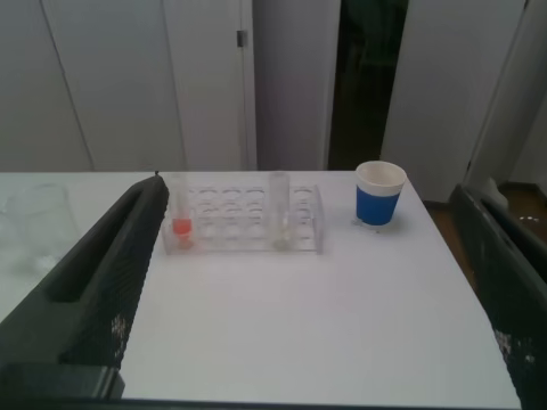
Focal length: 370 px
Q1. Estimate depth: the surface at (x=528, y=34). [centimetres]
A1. That's 136cm.

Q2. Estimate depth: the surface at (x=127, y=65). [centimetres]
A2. That's 134cm.

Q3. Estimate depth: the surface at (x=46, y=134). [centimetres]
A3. That's 145cm.

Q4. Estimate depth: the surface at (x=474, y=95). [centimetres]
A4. That's 149cm.

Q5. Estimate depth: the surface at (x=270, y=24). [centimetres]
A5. That's 122cm.

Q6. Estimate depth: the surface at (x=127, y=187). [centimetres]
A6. That's 70cm.

